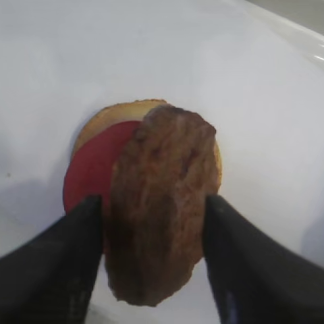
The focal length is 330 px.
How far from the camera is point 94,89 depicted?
213 mm

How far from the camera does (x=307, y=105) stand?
0.721 feet

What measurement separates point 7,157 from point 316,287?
0.201 metres

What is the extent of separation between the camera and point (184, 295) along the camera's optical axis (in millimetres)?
225

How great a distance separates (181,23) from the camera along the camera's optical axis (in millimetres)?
212

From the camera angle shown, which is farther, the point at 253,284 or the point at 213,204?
the point at 213,204

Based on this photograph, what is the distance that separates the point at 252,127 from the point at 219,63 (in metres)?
0.047

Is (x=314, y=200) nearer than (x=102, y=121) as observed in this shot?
No

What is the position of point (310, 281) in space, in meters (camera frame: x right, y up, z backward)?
(0.028, -0.023, -0.065)

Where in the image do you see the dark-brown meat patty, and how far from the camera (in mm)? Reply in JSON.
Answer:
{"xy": [161, 202], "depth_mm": 120}

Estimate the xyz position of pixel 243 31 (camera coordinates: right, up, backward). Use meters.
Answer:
(0.053, 0.085, -0.215)

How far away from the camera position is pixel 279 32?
216mm

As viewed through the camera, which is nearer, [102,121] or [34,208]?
[102,121]

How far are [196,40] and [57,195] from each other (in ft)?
0.447

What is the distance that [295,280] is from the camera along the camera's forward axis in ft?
0.215

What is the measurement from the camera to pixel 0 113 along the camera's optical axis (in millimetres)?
212

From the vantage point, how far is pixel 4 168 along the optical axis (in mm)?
214

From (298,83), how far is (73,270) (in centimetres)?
19.2
